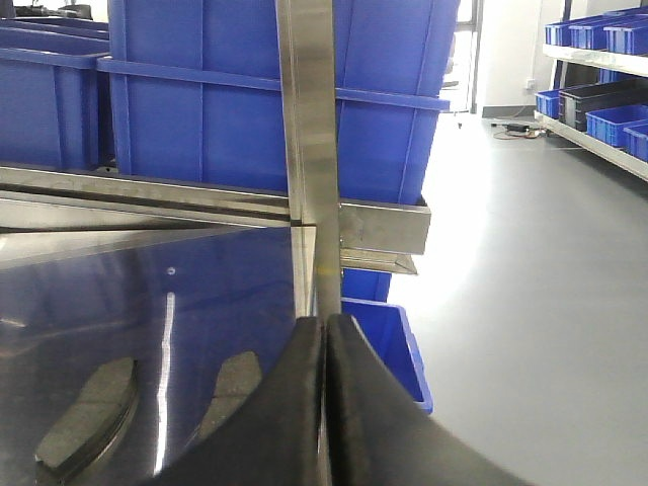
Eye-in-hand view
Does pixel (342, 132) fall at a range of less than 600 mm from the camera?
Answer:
no
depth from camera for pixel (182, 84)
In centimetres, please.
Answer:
around 69.1 cm
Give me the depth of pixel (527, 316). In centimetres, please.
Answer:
around 217.0 cm
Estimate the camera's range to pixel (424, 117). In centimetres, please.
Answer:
around 73.2 cm
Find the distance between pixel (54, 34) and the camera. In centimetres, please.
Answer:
around 90.3 cm
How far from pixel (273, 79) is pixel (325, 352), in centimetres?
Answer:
around 62.3 cm
